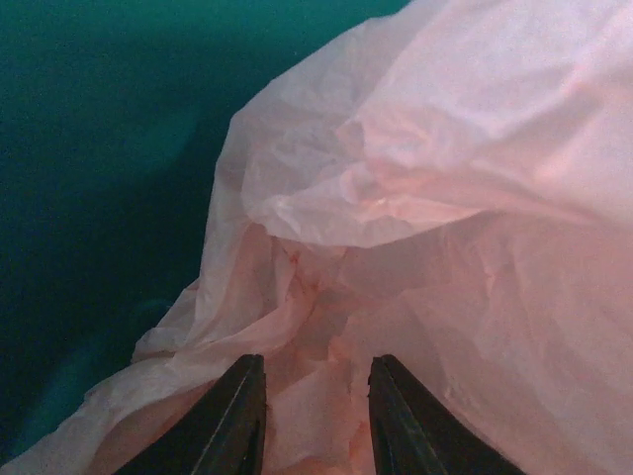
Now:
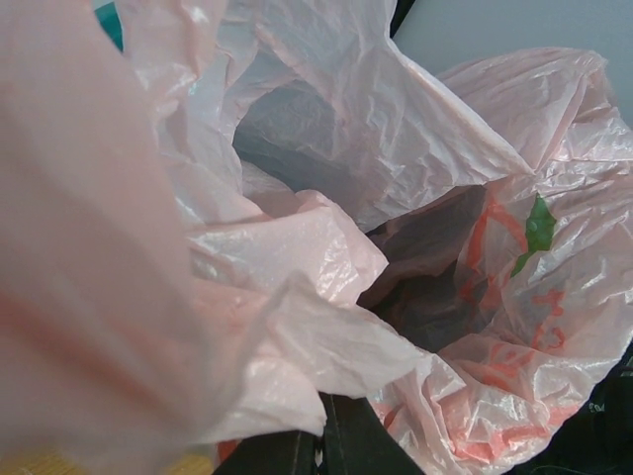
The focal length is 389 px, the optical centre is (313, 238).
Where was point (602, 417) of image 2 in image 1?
out of view
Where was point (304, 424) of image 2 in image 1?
moved
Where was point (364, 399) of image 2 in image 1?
on the gripper
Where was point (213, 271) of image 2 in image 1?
moved
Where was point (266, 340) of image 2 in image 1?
moved
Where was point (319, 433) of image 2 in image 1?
moved
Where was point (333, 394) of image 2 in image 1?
on the gripper
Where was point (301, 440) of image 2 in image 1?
on the gripper
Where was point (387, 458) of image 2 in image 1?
on the gripper
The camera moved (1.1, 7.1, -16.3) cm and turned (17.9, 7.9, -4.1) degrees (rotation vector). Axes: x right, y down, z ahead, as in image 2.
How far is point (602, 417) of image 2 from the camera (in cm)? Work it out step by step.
Same point in image 1: out of view, so can't triangulate
Depth ~ 40.1 cm
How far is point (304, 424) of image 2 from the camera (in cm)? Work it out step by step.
Same point in image 1: it moved, so can't triangulate
Depth ~ 6.3 cm
